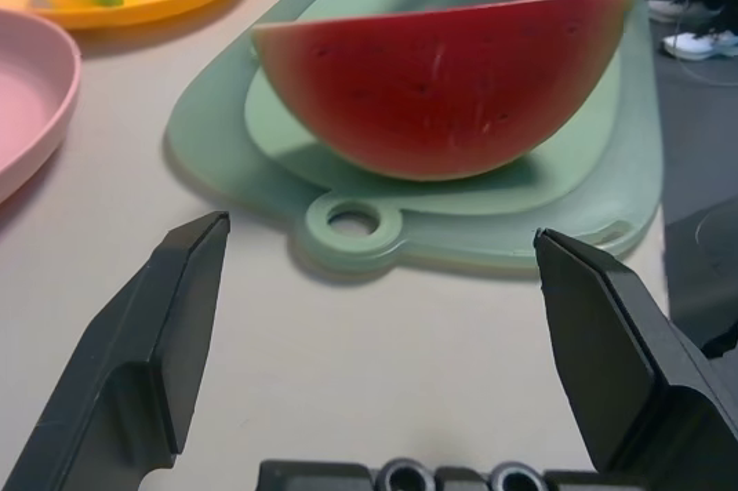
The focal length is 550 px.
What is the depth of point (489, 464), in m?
0.14
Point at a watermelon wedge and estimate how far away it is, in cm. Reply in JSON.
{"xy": [444, 93], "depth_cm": 18.9}
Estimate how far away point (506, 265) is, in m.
0.19
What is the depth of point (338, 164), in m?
0.22
